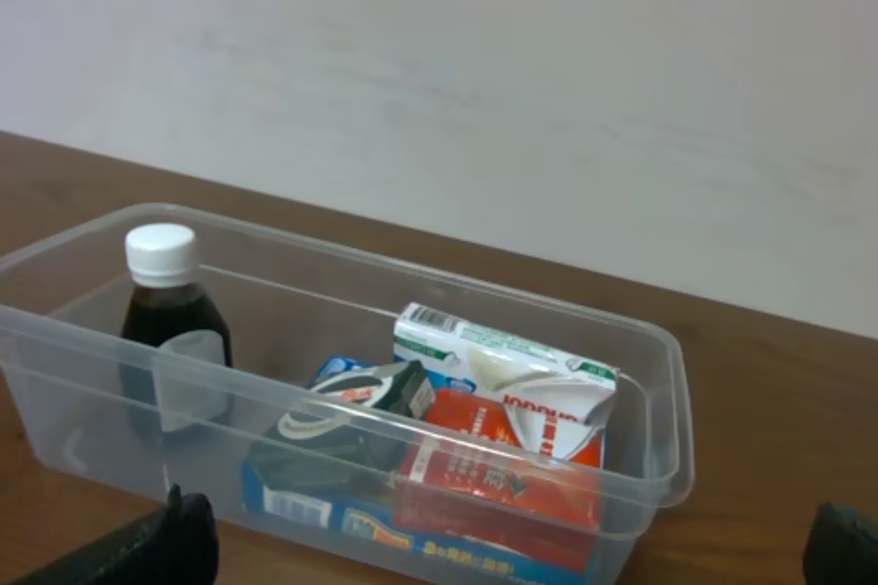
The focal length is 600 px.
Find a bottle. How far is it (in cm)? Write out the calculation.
Location: (173, 322)
Opposite edges: (175, 225), (175, 438)
Span in pixels = 438 - 225 = 213 px
Actual span ≈ 9.9 cm
Distance from the camera = focal length * actual span / span in pixels = 600 * 9.9 / 213 = 27.9 cm
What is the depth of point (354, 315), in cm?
35.1
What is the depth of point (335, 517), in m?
0.267
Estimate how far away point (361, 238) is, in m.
0.582
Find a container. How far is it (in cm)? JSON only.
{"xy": [313, 295], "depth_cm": 35.1}
